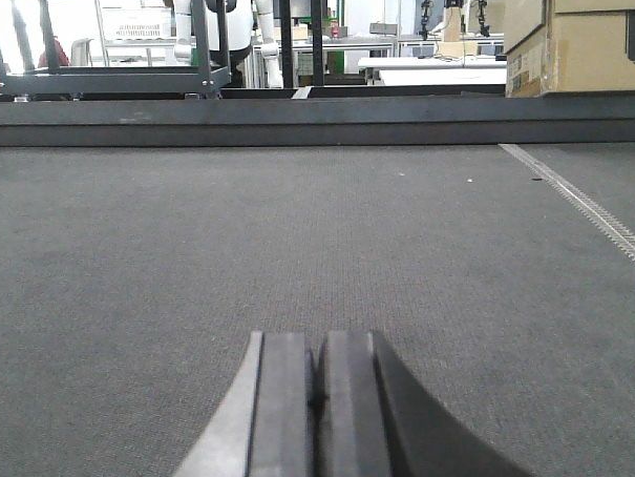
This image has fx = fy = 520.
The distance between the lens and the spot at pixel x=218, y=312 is 409 mm.
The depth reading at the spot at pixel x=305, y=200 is 657 mm.
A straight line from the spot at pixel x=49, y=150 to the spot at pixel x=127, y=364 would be 698 mm long.
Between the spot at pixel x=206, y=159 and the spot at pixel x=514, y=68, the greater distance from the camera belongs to the spot at pixel x=514, y=68.
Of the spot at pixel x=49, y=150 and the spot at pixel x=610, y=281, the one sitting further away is the spot at pixel x=49, y=150.
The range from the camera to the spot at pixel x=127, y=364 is 350 mm.
